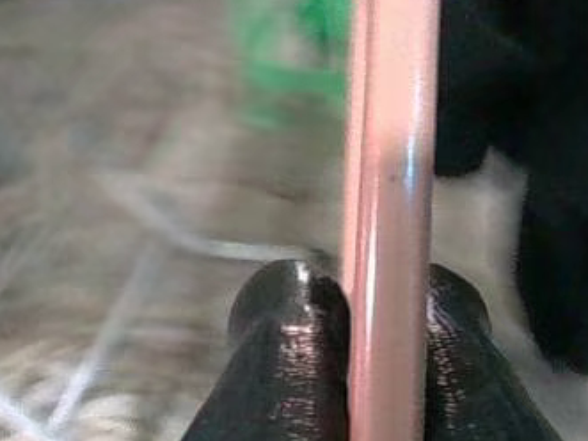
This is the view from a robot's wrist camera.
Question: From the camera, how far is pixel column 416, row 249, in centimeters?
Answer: Looks like 6.3cm.

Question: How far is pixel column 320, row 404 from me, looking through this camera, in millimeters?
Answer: Depth: 61mm.

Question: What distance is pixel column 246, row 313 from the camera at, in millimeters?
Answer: 80mm or so.

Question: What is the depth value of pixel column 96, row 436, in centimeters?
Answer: It's roughly 93.0cm from the lens.

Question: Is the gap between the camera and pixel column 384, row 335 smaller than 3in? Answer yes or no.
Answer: yes

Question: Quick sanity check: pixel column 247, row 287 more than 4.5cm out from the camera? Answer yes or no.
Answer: yes

